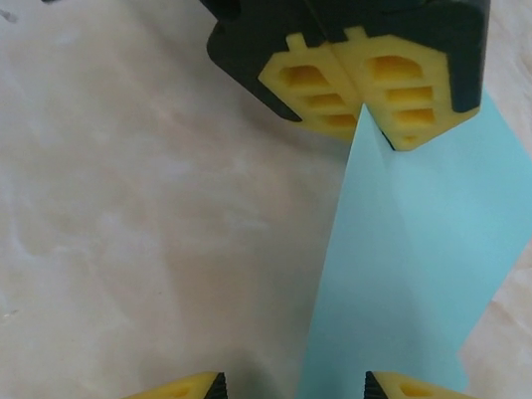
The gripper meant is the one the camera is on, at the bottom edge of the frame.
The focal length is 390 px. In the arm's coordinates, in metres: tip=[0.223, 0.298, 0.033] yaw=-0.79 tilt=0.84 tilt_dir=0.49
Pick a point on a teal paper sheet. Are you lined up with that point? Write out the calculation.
Teal paper sheet: pixel (437, 219)
Where the gripper would land if lowered vertically: (270, 389)
Gap right in the picture ≈ 0.058 m
Gap up in the picture ≈ 0.058 m
Picture right, in the arm's axes = (cos(yaw), sin(yaw)) = (cos(-0.79), sin(-0.79)) = (0.704, -0.710)
Picture up, in the arm's axes = (-sin(yaw), cos(yaw)) = (0.710, 0.704)
Move = gap right * picture right + gap up * picture up = 0.058 * (0.704, -0.710) + 0.058 * (0.710, 0.704) = (0.082, 0.000) m
Target = tip + move = (0.223, 0.298) + (0.082, 0.000) = (0.305, 0.298) m
Distance to move = sqrt(0.082^2 + 0.000^2) = 0.082 m
Lined up (within 0.02 m)? 0.082 >= 0.02, so no
